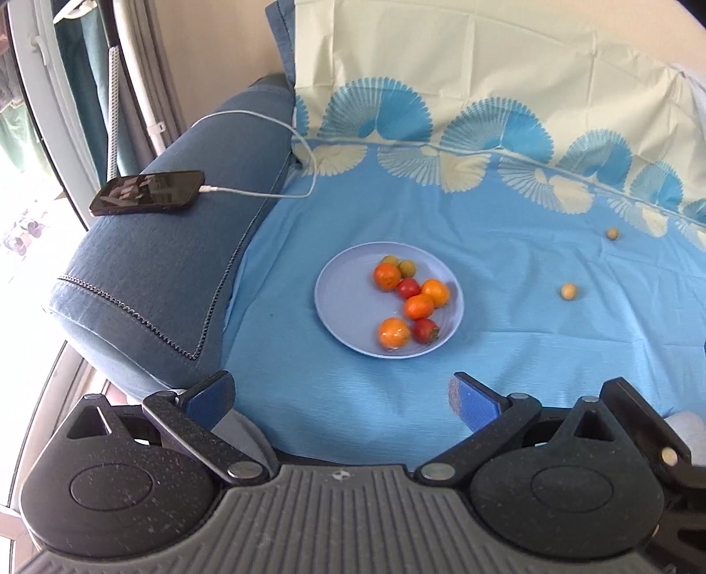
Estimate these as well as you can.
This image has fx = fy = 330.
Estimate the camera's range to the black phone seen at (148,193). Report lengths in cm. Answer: 35.3
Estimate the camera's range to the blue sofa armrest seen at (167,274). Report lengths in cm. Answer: 32.5
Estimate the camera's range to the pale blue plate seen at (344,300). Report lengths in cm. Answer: 44.4
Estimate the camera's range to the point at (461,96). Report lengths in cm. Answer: 60.7
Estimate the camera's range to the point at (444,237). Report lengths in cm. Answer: 53.5
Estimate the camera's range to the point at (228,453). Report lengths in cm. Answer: 6.5
